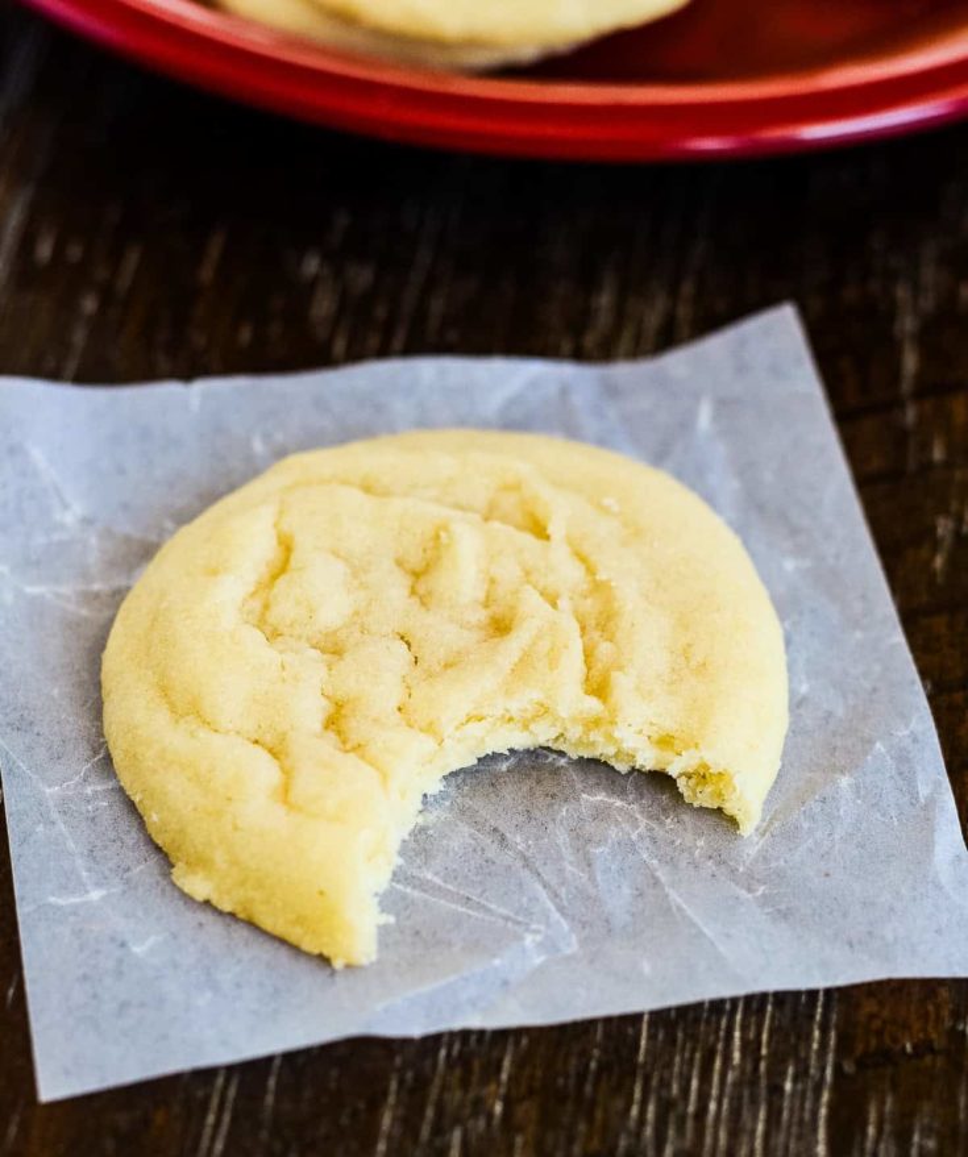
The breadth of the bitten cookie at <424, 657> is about 3 inches.
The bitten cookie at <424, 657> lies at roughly 9 inches from the camera.
